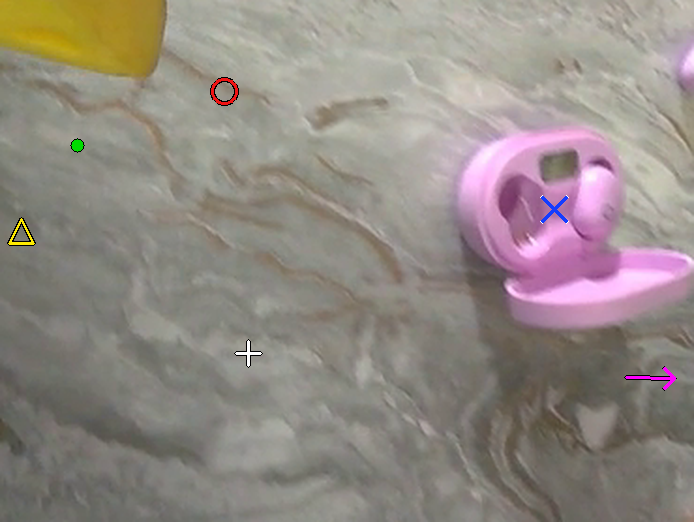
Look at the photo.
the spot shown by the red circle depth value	18.4 cm.
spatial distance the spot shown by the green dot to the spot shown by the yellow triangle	2.2 cm.
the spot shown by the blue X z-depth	21.5 cm.
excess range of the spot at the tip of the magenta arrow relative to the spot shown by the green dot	10.9 cm.
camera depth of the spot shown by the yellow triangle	16.8 cm.
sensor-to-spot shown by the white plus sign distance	19.5 cm.
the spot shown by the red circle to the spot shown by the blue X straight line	9.9 cm.
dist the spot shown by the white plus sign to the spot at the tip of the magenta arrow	18.0 cm.
